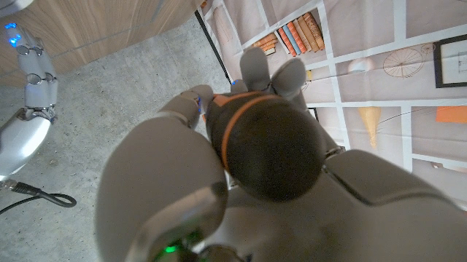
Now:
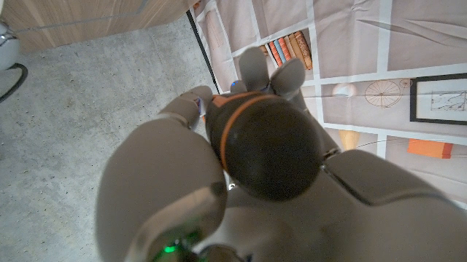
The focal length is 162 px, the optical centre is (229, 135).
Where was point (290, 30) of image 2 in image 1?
[299, 12]
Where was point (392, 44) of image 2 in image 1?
[409, 9]
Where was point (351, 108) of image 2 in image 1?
[369, 83]
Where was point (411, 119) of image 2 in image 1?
[437, 86]
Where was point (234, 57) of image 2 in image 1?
[244, 49]
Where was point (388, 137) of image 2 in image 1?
[413, 108]
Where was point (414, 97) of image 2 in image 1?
[438, 61]
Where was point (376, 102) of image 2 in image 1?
[396, 73]
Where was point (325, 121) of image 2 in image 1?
[342, 100]
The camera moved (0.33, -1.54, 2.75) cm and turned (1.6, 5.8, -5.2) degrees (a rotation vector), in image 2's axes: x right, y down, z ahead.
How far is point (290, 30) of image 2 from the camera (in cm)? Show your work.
Match in image 1: (299, 12)
Lens distortion: small, but non-square pixels can throw off triangulation
Depth ≈ 49.2 cm
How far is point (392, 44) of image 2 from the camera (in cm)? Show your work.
Match in image 1: (409, 9)
Lens distortion: small, but non-square pixels can throw off triangulation
Depth ≈ 34.9 cm
